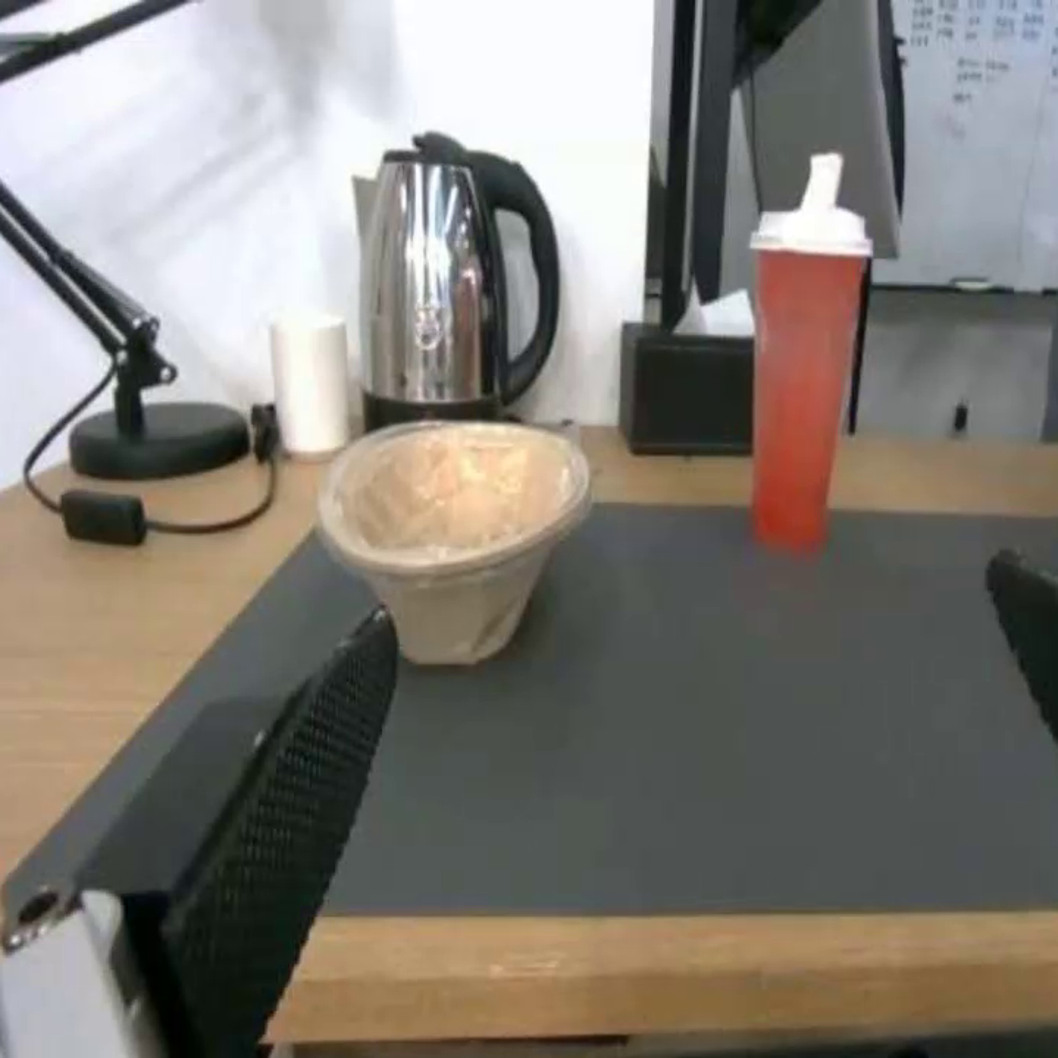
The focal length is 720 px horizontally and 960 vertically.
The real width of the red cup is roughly 64 mm.
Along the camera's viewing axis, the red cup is 497 mm out.
